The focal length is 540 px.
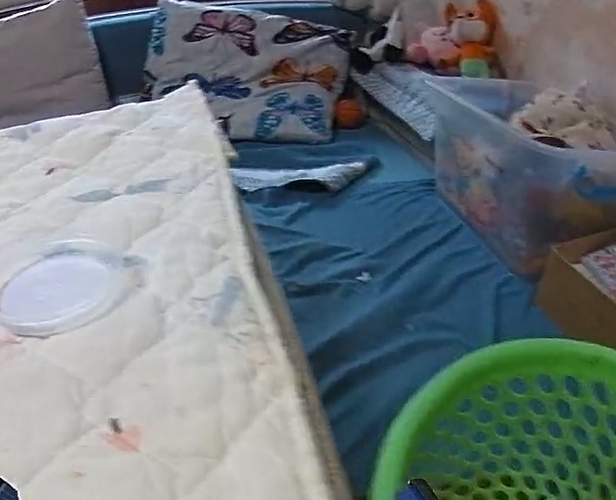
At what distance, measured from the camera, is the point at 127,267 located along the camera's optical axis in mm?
334

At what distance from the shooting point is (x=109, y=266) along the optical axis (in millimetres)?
336

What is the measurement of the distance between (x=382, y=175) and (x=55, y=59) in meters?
0.970

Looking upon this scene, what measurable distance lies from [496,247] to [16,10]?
6.351ft

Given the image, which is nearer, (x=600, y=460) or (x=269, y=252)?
(x=600, y=460)

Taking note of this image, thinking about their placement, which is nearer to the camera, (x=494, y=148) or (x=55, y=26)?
(x=494, y=148)

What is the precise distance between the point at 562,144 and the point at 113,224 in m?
0.750

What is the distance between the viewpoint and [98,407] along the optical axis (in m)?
0.232

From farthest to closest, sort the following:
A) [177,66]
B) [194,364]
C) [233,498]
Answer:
[177,66] > [194,364] > [233,498]

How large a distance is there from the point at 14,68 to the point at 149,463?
151.5 cm

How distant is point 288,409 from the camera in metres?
0.238

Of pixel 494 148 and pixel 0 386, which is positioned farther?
pixel 494 148

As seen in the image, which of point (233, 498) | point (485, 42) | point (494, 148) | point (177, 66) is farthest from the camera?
point (177, 66)

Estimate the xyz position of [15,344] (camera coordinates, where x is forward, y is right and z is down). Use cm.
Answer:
(26.8, -16.2, 5.0)

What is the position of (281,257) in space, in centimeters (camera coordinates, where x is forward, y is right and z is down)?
(92.2, -4.5, 1.3)

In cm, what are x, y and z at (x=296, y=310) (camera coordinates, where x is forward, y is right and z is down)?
(81.2, -1.8, 9.1)

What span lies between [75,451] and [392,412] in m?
0.493

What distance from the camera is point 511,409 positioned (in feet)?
1.134

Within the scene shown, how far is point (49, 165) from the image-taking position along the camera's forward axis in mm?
488

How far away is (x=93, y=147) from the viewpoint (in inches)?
20.40

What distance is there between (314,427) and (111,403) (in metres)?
0.096

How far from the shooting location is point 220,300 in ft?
1.002

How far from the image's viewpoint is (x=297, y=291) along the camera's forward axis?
846mm
